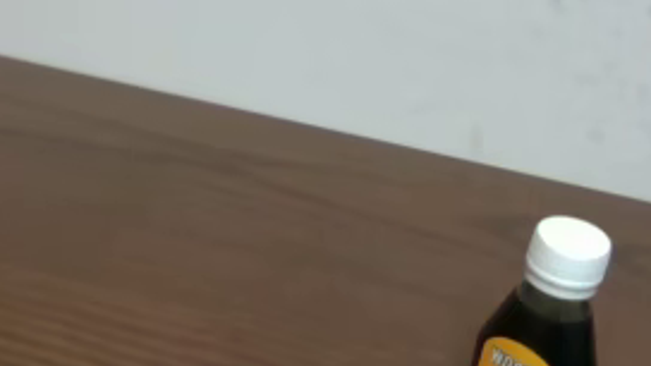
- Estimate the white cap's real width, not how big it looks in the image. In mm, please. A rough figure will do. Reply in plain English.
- A gripper closing on the white cap needs an opening of about 29 millimeters.
